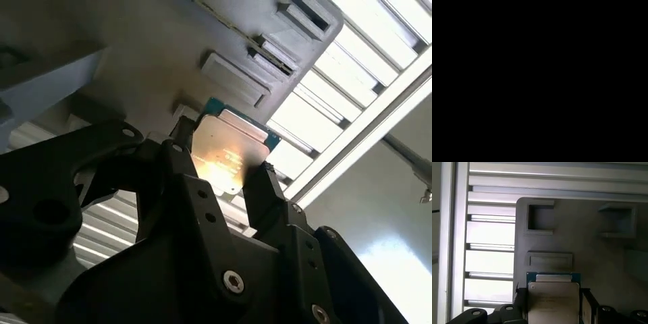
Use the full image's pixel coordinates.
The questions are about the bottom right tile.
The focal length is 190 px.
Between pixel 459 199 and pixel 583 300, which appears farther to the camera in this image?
pixel 459 199

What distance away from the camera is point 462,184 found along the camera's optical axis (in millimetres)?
250

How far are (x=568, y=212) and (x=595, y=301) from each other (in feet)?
0.465

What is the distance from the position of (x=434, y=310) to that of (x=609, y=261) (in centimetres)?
120.9

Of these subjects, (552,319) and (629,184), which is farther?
(629,184)

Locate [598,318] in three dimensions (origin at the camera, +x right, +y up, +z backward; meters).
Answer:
(0.033, -0.043, -0.108)

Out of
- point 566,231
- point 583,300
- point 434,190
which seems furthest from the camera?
point 434,190

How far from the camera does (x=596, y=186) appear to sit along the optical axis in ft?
0.820

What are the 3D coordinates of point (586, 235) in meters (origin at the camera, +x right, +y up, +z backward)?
(0.061, 0.010, -0.247)

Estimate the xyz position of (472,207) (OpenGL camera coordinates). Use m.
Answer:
(-0.091, 0.049, -0.252)

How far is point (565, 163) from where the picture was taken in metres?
0.248

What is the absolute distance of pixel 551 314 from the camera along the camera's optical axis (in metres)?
0.155

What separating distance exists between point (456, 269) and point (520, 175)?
156mm

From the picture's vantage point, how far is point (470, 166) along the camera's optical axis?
0.813 ft

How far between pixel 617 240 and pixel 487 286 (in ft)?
0.613

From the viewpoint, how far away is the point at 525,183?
0.250m

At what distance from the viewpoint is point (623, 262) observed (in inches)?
9.82

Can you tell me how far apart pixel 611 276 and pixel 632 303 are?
4.7cm

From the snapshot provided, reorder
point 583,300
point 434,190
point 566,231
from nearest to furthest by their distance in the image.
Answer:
1. point 583,300
2. point 566,231
3. point 434,190

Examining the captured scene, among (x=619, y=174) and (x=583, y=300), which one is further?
(x=619, y=174)

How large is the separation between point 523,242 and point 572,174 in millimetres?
113

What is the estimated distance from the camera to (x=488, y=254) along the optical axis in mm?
257

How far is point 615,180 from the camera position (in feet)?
0.818
